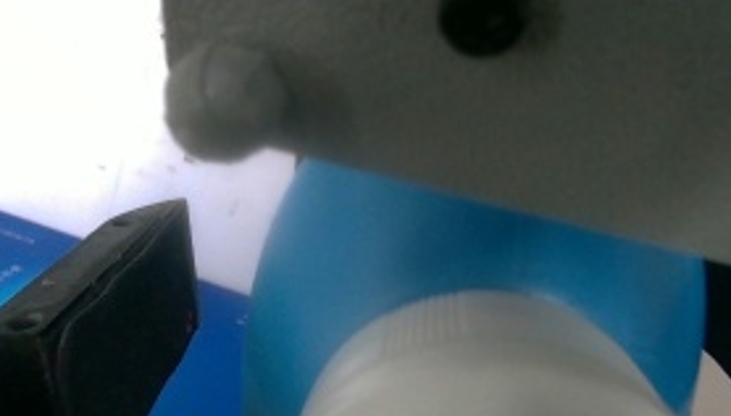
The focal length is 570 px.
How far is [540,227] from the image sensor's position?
0.070 metres

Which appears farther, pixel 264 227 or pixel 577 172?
pixel 264 227

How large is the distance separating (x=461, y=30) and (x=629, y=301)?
1.93 inches

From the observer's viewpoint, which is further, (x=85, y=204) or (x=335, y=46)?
(x=85, y=204)

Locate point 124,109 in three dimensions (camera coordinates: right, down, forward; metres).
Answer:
(-0.150, -0.062, 0.358)

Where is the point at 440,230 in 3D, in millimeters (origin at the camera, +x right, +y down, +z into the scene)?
(9, 3, 71)

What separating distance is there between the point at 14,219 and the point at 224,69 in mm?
397

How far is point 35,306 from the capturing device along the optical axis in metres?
0.075

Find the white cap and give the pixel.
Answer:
(485, 396)

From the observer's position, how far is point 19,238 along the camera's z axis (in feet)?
1.170

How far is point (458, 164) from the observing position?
0.049 meters

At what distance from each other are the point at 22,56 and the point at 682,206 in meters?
0.400

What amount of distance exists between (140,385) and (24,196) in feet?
1.130

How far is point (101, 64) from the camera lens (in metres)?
0.351

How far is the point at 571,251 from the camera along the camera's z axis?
70 millimetres

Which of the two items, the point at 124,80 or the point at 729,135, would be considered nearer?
the point at 729,135

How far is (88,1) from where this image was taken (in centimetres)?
34.2

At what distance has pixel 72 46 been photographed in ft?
1.148
